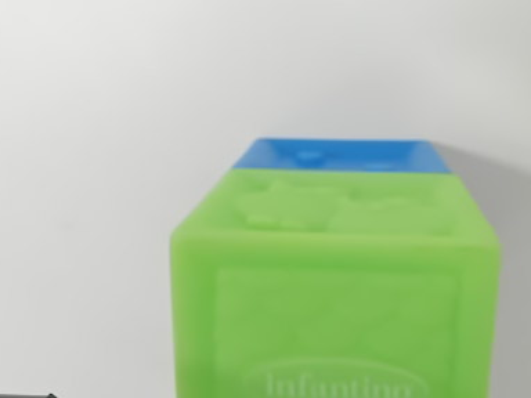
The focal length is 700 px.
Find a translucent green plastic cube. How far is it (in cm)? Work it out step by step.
Position in the image: (333, 293)
Endpoints: (176, 340), (490, 347)
Span in pixels = sqrt((490 - 176)^2 + (347 - 340)^2) = 314 px
Actual span: about 5.2 cm
Depth = focal length * actual span / span in pixels = 700 * 5.2 / 314 = 11.6 cm
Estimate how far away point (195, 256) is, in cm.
11.2
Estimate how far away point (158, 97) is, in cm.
20.9
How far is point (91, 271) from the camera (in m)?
0.225
